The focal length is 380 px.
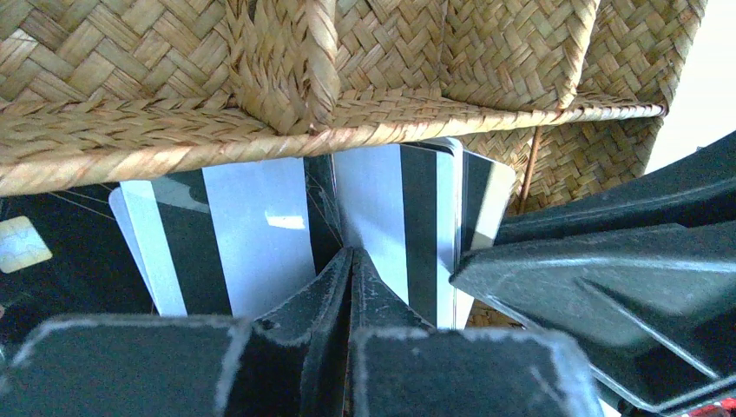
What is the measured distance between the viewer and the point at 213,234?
0.104 metres

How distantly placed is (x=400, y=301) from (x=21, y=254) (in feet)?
0.346

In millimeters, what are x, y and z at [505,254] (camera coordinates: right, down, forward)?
(41, 13, 111)

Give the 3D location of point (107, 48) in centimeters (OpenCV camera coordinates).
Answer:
(-6.8, -4.3, 9.8)

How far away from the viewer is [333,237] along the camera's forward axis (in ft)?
0.431

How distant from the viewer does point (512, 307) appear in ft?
0.399

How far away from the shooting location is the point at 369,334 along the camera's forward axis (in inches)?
1.33

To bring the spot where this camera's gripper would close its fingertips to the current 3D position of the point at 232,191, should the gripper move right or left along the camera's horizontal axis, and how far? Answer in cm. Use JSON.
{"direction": "left", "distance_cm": 3.1}

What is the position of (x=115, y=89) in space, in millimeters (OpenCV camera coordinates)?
(-69, -33, 102)

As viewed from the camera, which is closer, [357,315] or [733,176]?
[357,315]

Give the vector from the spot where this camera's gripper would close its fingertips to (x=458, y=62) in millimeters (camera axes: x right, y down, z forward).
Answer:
(44, -79, 6)

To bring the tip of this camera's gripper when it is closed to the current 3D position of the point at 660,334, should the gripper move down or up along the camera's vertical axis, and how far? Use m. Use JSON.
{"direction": "down", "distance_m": 0.019}

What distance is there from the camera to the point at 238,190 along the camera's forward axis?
103 mm

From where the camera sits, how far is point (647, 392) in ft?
0.397

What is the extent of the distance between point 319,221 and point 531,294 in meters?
0.071

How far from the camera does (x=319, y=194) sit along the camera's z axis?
4.72 inches

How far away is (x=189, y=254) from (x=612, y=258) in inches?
4.60

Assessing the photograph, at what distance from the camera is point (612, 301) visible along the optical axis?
0.112 meters

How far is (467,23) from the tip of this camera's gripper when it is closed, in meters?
0.105

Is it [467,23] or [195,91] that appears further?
[467,23]

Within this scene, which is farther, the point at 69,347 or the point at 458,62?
the point at 458,62

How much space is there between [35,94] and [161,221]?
0.145 feet

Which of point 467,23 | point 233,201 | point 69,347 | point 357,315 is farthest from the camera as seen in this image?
point 467,23

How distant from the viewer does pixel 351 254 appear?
0.132 meters

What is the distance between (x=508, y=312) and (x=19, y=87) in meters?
0.150

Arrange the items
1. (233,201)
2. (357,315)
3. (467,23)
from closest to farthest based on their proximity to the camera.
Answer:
(357,315), (233,201), (467,23)

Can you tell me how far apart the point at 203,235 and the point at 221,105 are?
41mm
